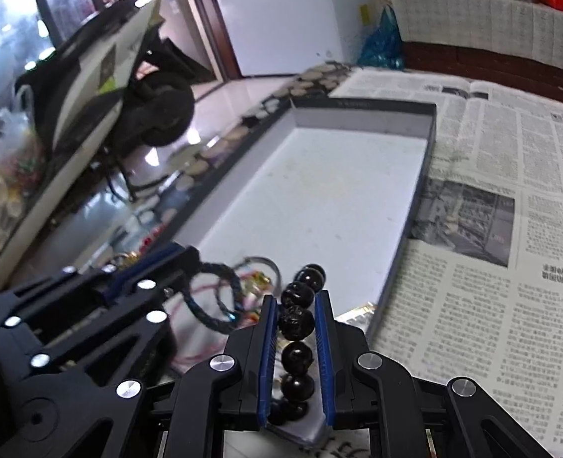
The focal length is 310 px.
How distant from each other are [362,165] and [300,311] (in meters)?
0.193

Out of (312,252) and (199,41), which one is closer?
(312,252)

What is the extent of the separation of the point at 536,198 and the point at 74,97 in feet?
4.016

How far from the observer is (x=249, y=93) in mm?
1762

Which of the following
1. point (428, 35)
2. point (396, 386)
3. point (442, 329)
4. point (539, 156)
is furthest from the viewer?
point (428, 35)

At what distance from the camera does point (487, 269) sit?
0.173 meters

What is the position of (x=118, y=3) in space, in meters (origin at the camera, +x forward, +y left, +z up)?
(0.847, 0.665, 0.886)

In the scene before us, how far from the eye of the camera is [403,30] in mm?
1315

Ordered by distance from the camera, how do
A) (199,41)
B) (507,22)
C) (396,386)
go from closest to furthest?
(396,386)
(507,22)
(199,41)

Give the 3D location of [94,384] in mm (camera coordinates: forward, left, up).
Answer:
(69, 55, -45)

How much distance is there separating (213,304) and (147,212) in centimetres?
17.1

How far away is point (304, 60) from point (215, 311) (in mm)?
1737

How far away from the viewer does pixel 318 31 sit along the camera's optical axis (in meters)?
1.403

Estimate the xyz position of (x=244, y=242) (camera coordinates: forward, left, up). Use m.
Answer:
(0.251, 0.030, -0.011)

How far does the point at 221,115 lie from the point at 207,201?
1.542m

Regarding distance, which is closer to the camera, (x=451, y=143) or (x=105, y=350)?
(x=105, y=350)

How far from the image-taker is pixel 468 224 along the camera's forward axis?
202 millimetres

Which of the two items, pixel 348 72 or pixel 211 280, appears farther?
pixel 348 72

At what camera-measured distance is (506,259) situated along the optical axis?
172 millimetres

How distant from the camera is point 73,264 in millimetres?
1103

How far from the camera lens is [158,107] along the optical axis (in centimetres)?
118.1

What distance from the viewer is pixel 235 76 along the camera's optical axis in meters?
1.990

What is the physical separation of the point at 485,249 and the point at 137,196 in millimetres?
1306
